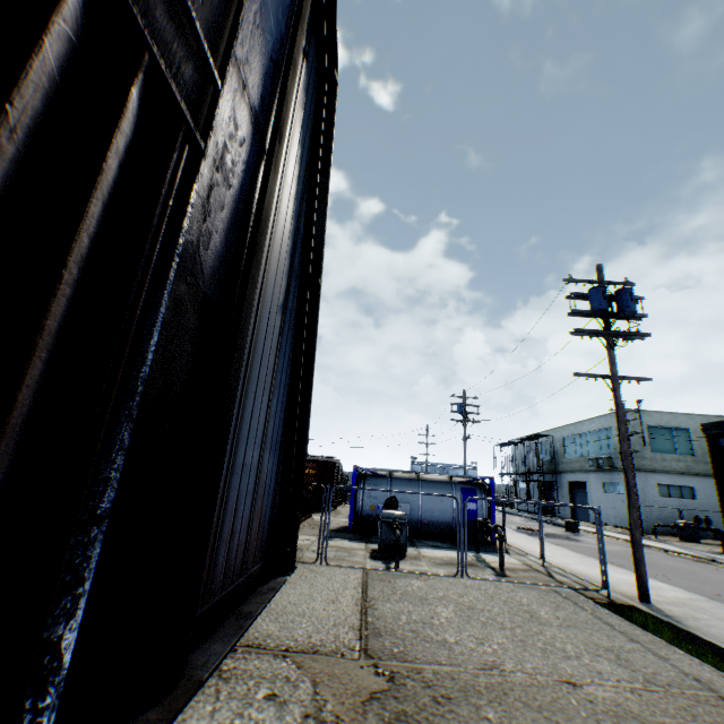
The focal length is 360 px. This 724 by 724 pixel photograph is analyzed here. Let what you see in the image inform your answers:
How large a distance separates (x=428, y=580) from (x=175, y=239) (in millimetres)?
7858

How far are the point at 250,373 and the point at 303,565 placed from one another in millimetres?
5231

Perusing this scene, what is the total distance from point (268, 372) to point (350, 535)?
12482 millimetres

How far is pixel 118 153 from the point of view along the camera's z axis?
6.98 ft

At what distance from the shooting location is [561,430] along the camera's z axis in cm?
4175

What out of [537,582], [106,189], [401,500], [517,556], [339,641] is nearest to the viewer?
[106,189]

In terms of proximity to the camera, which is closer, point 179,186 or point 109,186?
point 109,186

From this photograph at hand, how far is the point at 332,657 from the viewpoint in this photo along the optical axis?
13.2 feet

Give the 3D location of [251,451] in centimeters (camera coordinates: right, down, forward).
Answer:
(-165, 134, 541)

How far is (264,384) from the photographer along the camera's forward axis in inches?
228

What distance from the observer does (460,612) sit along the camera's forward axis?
19.1 ft

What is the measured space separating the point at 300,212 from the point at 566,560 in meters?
15.9

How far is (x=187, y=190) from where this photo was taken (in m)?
2.83

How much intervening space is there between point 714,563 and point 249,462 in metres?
24.1

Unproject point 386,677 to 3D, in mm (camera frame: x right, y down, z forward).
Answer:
(251, 3248, 3732)

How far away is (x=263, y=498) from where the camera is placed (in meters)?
6.18

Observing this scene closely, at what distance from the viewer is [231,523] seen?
15.7 feet

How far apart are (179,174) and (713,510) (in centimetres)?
4194

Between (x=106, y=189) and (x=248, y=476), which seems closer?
(x=106, y=189)

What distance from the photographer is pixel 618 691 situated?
382cm

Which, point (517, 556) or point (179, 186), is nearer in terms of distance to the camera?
point (179, 186)

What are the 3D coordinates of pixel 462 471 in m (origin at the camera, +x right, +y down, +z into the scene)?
(17.59, 19.18, 63.59)

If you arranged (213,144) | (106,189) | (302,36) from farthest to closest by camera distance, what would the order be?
(302,36)
(213,144)
(106,189)
